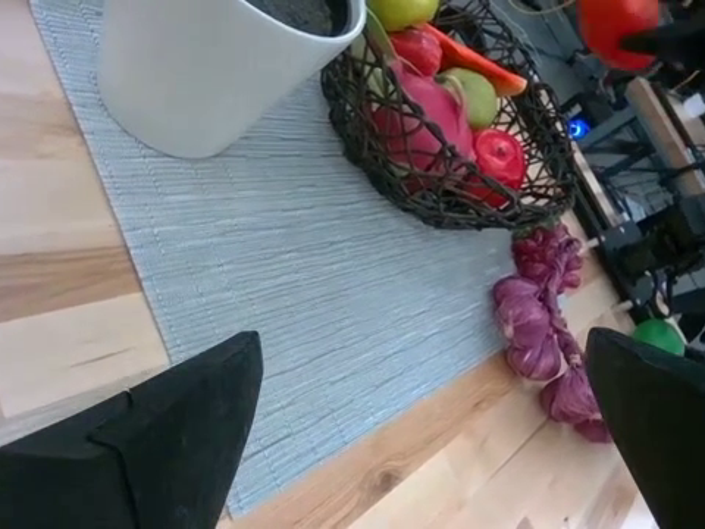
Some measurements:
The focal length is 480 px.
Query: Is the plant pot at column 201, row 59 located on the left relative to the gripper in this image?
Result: Yes
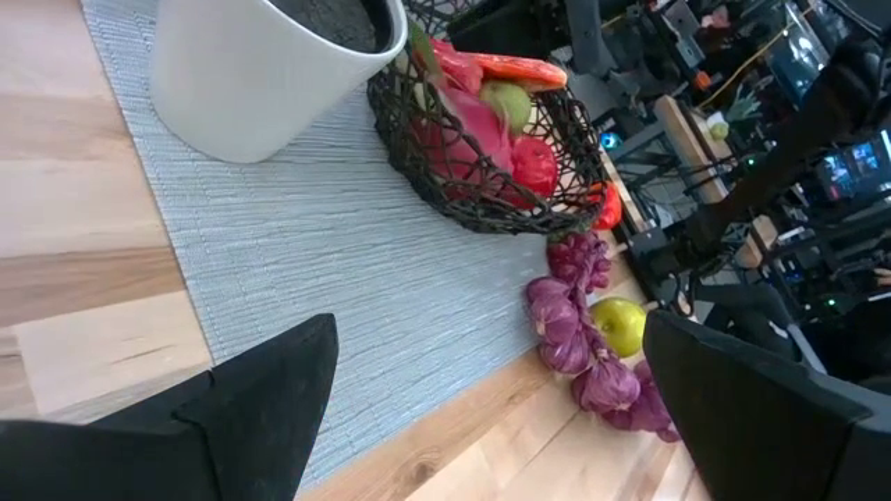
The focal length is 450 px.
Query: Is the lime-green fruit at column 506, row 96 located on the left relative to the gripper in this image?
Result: No
